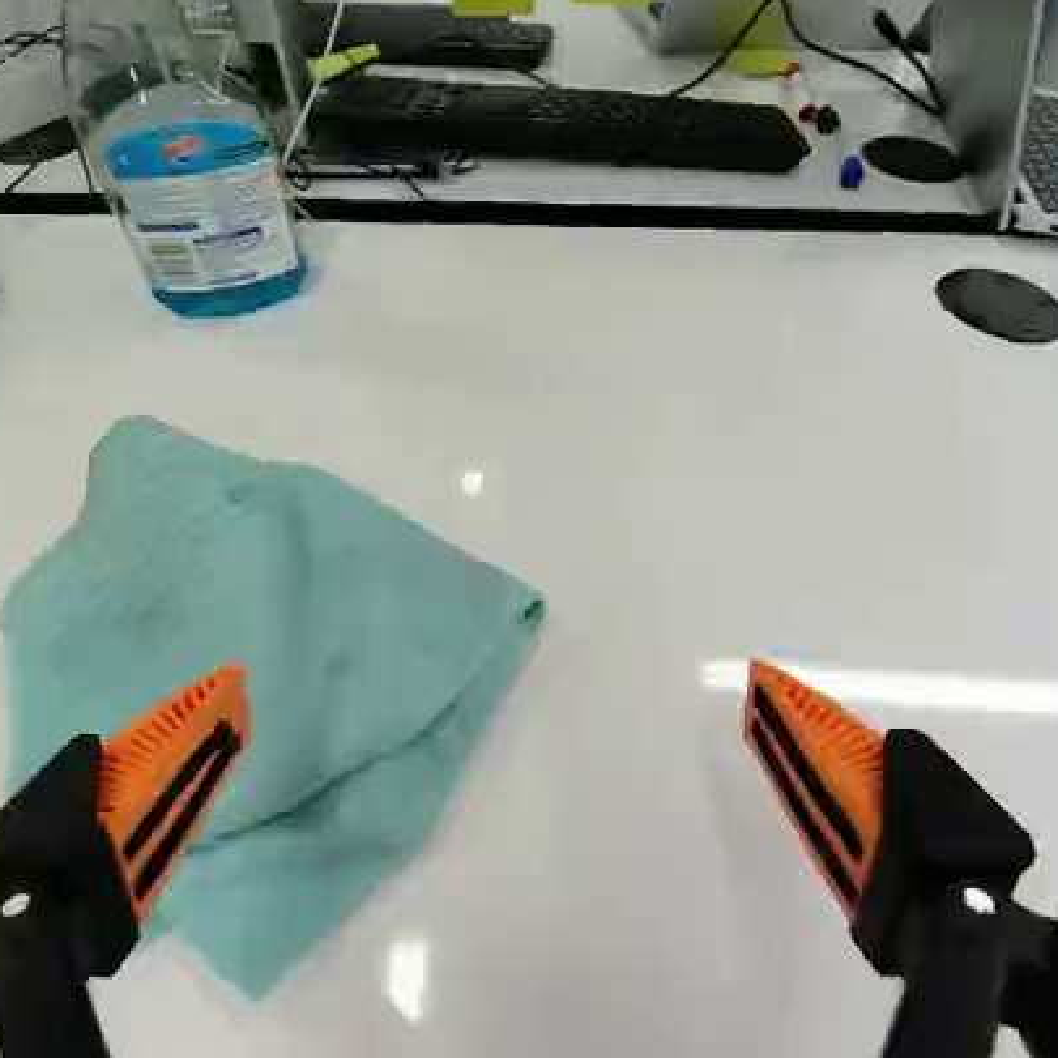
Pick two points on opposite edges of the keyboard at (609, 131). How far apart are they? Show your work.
Actual span ≈ 43.1 cm
Edge pixels: (315, 111), (807, 146)
Span in the image = √((807 − 315)² + (146 − 111)²) = 493 px
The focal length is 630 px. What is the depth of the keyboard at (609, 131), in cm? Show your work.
Depth = focal length × actual span / span in the image = 630 × 43.1 / 493 = 55.1 cm
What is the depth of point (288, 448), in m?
0.364
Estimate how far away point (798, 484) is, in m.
0.348
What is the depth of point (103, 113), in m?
0.326
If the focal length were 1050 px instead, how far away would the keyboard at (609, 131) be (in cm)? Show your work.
Depth = focal length × actual span / span in the image = 1050 × 43.1 / 493 = 91.8 cm
